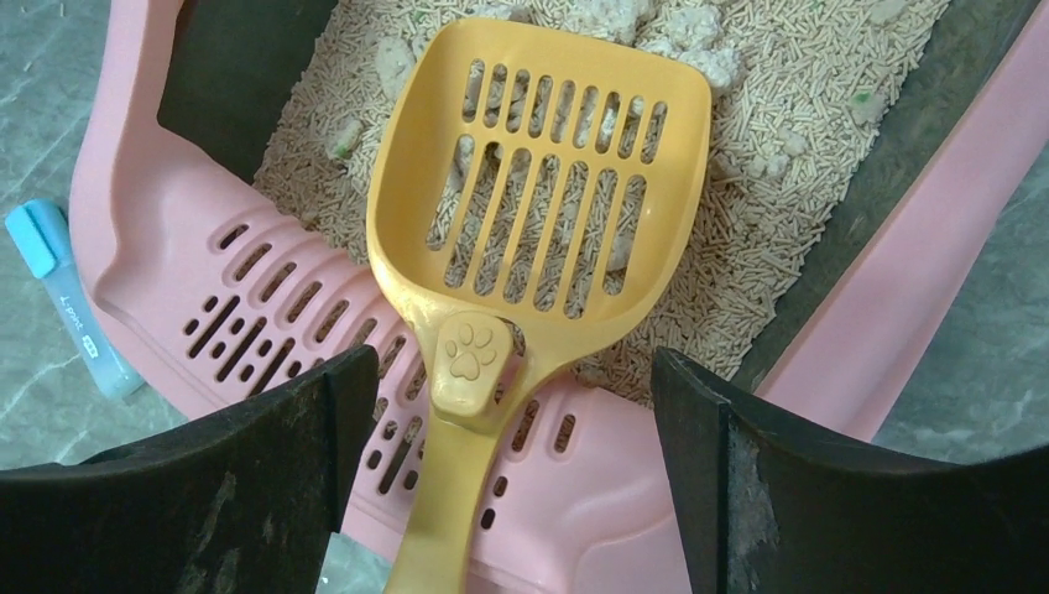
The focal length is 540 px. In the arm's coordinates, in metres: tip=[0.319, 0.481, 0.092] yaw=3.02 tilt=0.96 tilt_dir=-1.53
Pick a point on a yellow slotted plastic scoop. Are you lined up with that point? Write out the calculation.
Yellow slotted plastic scoop: at (518, 67)
Going straight down, the gripper lands at: (513, 361)
Gap right in the picture ≈ -0.008 m
Gap up in the picture ≈ 0.103 m
Picture right, in the arm's axes = (cos(yaw), sin(yaw)) = (cos(3.02), sin(3.02)) = (-0.993, 0.121)
Picture up, in the arm's axes = (-sin(yaw), cos(yaw)) = (-0.121, -0.993)
Move = gap right × picture right + gap up × picture up = -0.008 × (-0.993, 0.121) + 0.103 × (-0.121, -0.993) = (-0.005, -0.103) m
New position = tip + move = (0.319, 0.481) + (-0.005, -0.103) = (0.314, 0.378) m
Length of the move = √((-0.005)² + (-0.103)²) = 0.103 m
Lined up (within 0.02 m)? 0.103 ≥ 0.02, so no
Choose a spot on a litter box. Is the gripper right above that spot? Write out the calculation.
Litter box: at (230, 302)
Going straight down, the gripper lands at: (513, 361)
Gap right in the picture ≈ -0.100 m
Gap up in the picture ≈ 0.018 m
Picture right, in the arm's axes = (cos(yaw), sin(yaw)) = (cos(3.02), sin(3.02)) = (-0.993, 0.121)
Picture up, in the arm's axes = (-sin(yaw), cos(yaw)) = (-0.121, -0.993)
Move = gap right × picture right + gap up × picture up = -0.100 × (-0.993, 0.121) + 0.018 × (-0.121, -0.993) = (0.097, -0.030) m
New position = tip + move = (0.319, 0.481) + (0.097, -0.030) = (0.416, 0.451) m
Length of the move = √(0.097² + (-0.030)²) = 0.102 m
Lined up (within 0.02 m)? 0.102 ≥ 0.02, so no
